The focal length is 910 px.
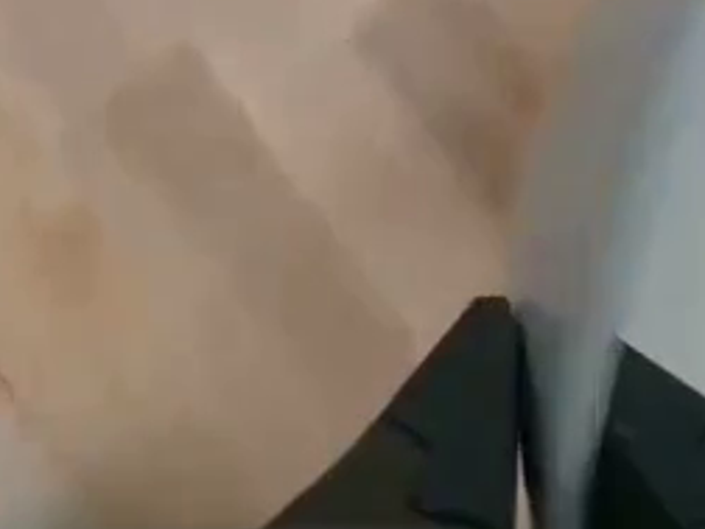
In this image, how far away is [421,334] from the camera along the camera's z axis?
0.205 meters

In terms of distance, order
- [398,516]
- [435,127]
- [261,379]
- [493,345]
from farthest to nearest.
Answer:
[261,379] > [435,127] > [493,345] > [398,516]

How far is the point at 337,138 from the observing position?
200mm

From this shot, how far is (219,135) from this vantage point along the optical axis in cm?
20.6

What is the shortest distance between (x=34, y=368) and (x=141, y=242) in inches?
1.70

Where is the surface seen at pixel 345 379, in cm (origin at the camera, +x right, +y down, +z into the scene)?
(-0.1, 2.6, 21.2)

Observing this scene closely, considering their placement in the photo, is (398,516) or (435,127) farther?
(435,127)

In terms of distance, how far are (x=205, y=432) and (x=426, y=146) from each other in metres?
0.087

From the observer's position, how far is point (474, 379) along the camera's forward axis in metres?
0.082

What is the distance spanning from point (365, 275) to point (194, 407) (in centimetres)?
5.3

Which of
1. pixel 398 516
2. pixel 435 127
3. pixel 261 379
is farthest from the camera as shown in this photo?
pixel 261 379

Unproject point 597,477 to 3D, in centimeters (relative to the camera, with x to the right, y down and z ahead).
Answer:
(2.1, 1.8, 7.8)

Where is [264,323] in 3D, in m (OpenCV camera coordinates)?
(-0.020, 0.013, 0.214)

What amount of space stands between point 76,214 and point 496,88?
0.102 m

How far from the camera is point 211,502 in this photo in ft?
0.749

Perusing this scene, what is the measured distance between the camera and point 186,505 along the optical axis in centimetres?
23.0

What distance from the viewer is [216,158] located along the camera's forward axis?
0.207 m

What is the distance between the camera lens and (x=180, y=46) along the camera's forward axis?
0.203m

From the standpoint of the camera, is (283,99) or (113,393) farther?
(113,393)

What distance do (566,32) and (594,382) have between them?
119mm

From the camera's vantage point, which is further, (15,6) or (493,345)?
(15,6)

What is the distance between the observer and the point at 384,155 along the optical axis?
19.8 centimetres
